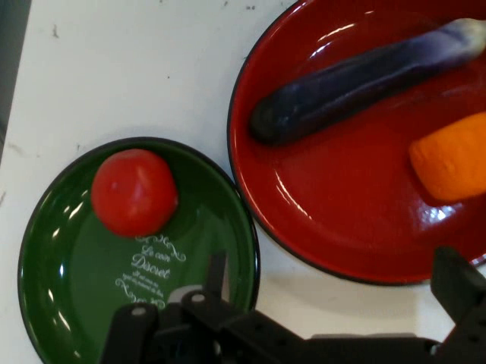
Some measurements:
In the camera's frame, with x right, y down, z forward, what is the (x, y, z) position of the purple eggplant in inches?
(3.4, -3.1, 13.8)
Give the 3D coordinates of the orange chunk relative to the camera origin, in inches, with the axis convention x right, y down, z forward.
(5.4, -0.7, 12.0)
